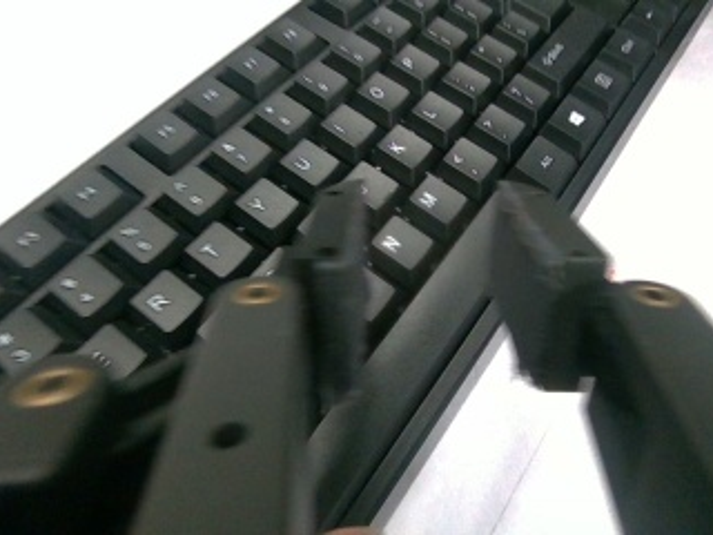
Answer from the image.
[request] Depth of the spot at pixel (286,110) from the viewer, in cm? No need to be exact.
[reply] 16 cm
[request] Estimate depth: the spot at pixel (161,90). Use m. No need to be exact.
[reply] 0.19 m
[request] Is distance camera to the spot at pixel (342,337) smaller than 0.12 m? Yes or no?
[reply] Yes
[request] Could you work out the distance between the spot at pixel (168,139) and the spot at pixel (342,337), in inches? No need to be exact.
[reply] 4 in
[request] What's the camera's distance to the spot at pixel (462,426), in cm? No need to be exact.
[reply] 13 cm
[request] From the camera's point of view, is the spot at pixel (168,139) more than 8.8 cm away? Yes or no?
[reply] Yes
